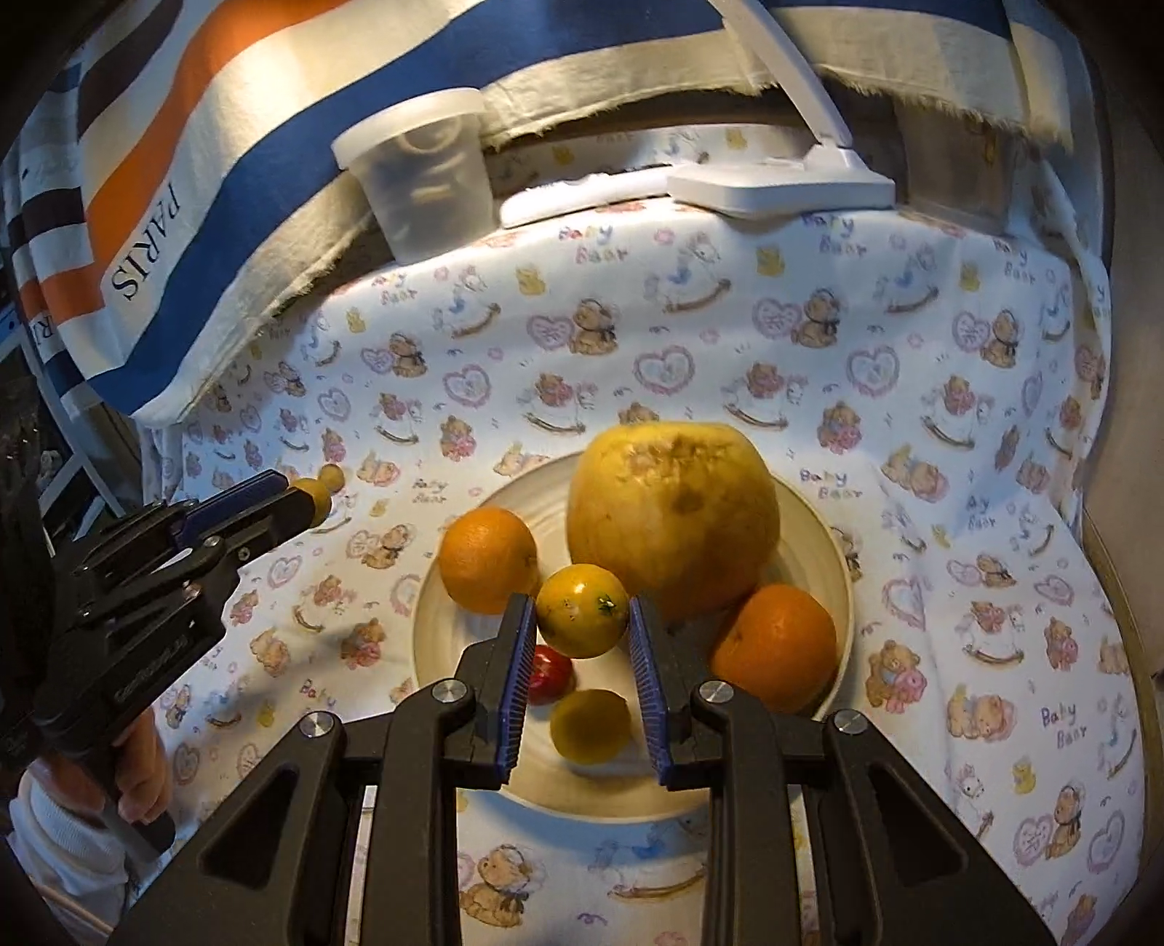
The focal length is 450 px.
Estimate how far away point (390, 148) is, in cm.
18.6
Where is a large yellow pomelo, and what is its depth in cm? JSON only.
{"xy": [673, 507], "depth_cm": 13.8}
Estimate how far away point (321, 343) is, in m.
0.279
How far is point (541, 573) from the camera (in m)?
0.224
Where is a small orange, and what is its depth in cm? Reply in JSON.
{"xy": [487, 559], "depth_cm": 18.4}
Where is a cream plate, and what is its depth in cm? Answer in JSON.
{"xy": [620, 789], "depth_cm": 13.5}
